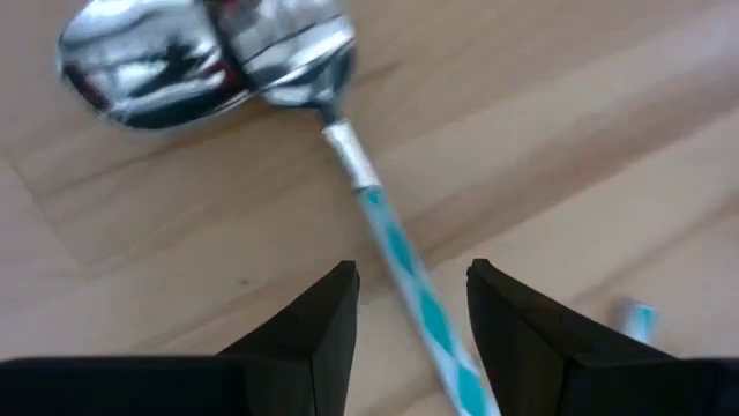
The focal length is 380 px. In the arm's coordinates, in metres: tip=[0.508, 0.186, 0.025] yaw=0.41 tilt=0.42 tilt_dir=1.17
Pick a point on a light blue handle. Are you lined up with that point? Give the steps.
Light blue handle: at (413, 289)
Where the gripper would land: (386, 261)
Gap right in the picture ≈ 0.010 m
Gap up in the picture ≈ -0.010 m
Picture right, in the arm's axes = (cos(yaw), sin(yaw)) = (cos(0.41), sin(0.41)) = (0.917, 0.399)
Picture up, in the arm's axes = (-sin(yaw), cos(yaw)) = (-0.399, 0.917)
Move = gap right × picture right + gap up × picture up = 0.010 × (0.917, 0.399) + (-0.010) × (-0.399, 0.917) = (0.013, -0.005) m
Goal = tip + move = (0.508, 0.186) + (0.013, -0.005) = (0.521, 0.181) m
Distance to move = √(0.013² + (-0.005)²) = 0.014 m
Lined up (within 0.02 m)? 0.014 < 0.02, so yes
